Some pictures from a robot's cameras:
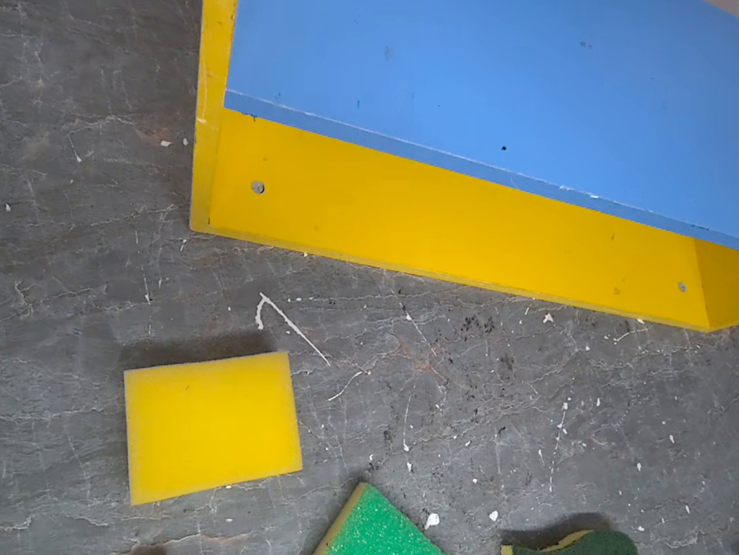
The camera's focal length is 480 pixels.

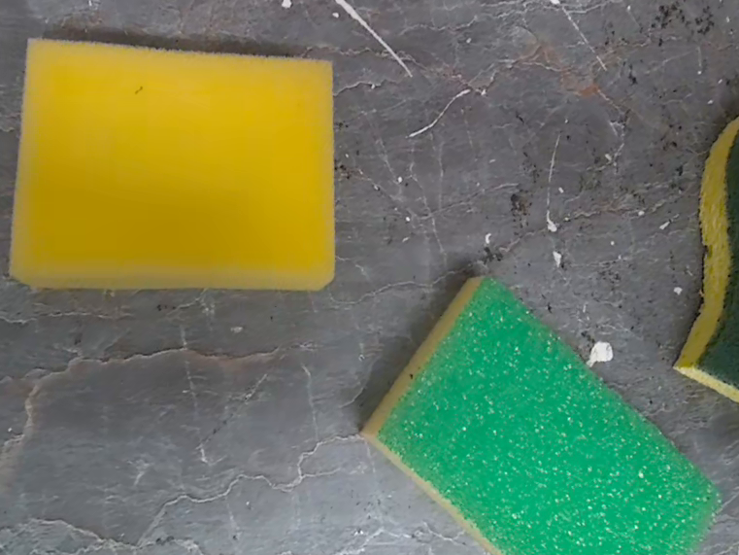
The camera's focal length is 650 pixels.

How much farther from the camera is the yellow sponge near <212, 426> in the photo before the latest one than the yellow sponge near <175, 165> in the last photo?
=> 8.1 cm.
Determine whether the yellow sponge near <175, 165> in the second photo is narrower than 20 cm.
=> Yep.
